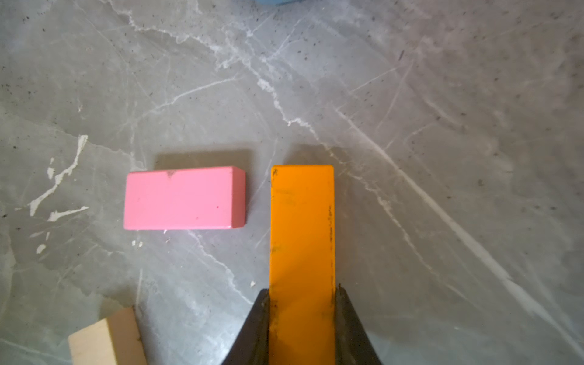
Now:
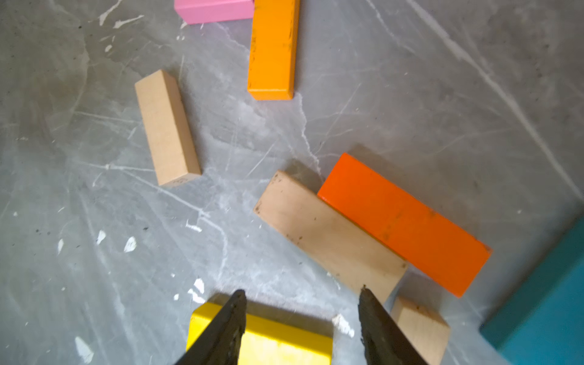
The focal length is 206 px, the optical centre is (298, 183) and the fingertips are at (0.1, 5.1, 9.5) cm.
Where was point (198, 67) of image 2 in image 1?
[162, 289]
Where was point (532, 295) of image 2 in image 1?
out of view
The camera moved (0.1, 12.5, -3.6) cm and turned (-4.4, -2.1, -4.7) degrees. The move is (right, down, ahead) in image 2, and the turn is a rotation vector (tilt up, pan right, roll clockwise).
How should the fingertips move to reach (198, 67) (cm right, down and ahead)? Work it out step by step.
In image 1: (162, 289)
Lens distortion: small
With the camera's turn undone = (162, 289) rotated by (4.4, 2.1, 4.7) degrees = (170, 257)
Parallax in y = 257 - 67 = 190 px
Pixels from centre = 257 - 183 = 74 px
Depth = (focal length * move down - pixels from centre * move ahead) / parallax = (206 * 12.5 - 74 * (-3.6)) / 190 = (2575 - (-266.4)) / 190 = 2841.4 / 190 = 15.0 cm
Right of the camera ≈ -7.4 cm
Down from the camera ≈ -8.0 cm
Offset = (right, down, depth) - fingertips = (-7.4, -8.0, 15.0) - (0.1, 5.1, 9.5) = (-7.5, -13.1, 5.5) cm
Would the fingertips close on that exact spot? no
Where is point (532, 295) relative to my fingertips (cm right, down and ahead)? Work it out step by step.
In image 1: out of view, so can't triangulate
Depth by eye ≈ 10.6 cm
Right of the camera ≈ 12.1 cm
Down from the camera ≈ 5.4 cm
Offset = (right, down, depth) - fingertips = (12.1, 5.4, 10.6) - (0.1, 5.1, 9.5) = (12.0, 0.3, 1.1) cm
Would the fingertips close on that exact spot? no
